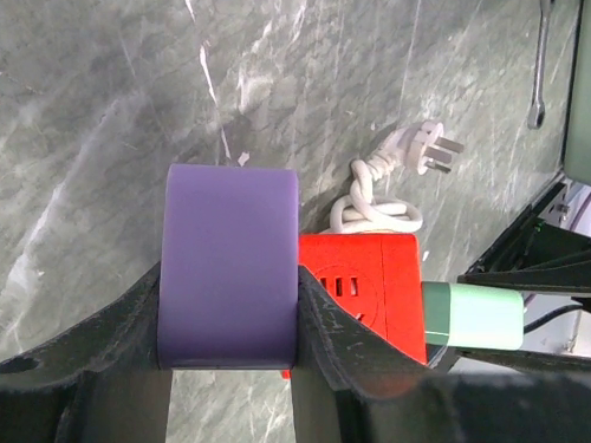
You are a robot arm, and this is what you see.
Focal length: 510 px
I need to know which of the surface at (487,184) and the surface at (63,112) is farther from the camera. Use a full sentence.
Seen from the camera, of the surface at (487,184) and the surface at (63,112) the further one is the surface at (487,184).
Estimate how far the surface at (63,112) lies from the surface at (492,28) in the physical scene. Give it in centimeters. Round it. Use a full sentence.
distance from the surface at (492,28) to the surface at (63,112) is roughly 35 centimeters
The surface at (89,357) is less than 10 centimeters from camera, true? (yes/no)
Yes.
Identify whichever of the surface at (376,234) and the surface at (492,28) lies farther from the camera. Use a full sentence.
Of the two, the surface at (376,234) and the surface at (492,28), the farther is the surface at (492,28).
